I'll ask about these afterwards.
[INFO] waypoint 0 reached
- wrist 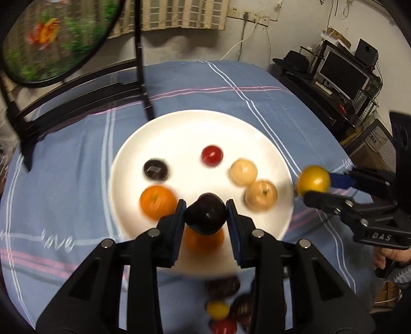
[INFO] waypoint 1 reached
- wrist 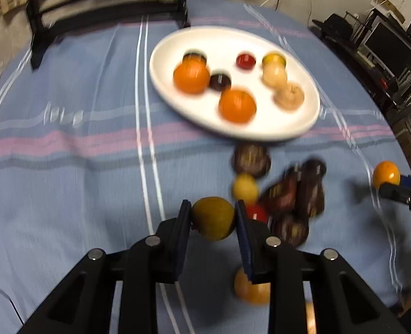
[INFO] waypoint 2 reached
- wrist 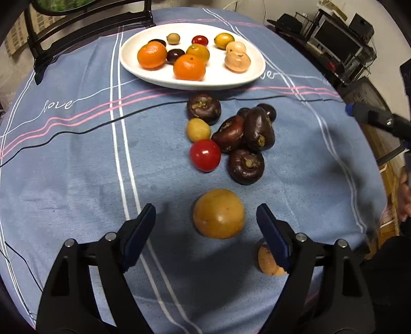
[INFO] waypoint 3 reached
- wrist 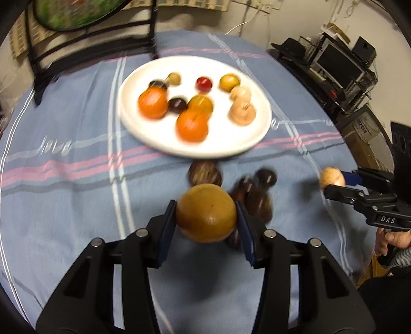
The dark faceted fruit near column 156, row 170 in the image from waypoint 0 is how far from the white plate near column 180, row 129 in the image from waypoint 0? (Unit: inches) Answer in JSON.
{"result_in": 3.8}
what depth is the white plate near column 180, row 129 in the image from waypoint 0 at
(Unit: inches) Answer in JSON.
{"result_in": 10.3}
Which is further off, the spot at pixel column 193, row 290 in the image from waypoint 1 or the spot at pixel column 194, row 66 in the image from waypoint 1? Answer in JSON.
{"result": "spot at pixel column 194, row 66 in the image from waypoint 1"}
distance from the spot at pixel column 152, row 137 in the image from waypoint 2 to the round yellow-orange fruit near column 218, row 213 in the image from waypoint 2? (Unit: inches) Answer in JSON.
{"result_in": 4.4}
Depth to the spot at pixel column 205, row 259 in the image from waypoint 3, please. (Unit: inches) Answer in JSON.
{"result_in": 6.0}
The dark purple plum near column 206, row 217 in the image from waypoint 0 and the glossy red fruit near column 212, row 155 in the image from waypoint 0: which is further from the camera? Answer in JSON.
{"result": "glossy red fruit"}
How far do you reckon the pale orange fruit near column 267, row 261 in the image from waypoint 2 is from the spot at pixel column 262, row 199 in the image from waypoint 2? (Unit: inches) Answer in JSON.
{"result_in": 2.6}
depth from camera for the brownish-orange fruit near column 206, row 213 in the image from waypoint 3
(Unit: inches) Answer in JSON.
{"result_in": 3.9}
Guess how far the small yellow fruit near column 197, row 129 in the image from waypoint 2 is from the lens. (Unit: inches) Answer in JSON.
{"result_in": 6.4}
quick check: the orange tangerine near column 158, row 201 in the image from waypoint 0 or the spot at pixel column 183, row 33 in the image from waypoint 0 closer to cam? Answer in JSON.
{"result": "orange tangerine near column 158, row 201 in the image from waypoint 0"}
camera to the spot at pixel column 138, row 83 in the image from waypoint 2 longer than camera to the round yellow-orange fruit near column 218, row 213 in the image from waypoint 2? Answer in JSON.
{"result": true}
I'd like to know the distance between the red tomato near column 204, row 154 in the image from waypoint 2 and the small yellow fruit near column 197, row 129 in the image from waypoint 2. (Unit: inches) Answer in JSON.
{"result_in": 1.2}
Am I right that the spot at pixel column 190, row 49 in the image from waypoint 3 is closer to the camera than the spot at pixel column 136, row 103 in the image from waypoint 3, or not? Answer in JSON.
{"result": false}
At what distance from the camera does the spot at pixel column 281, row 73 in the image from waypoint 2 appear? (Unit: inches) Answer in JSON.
{"result_in": 10.4}
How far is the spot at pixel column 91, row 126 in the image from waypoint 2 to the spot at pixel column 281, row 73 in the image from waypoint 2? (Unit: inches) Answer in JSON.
{"result_in": 13.8}
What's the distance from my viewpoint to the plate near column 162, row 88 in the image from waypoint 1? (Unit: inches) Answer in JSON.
{"result_in": 7.8}
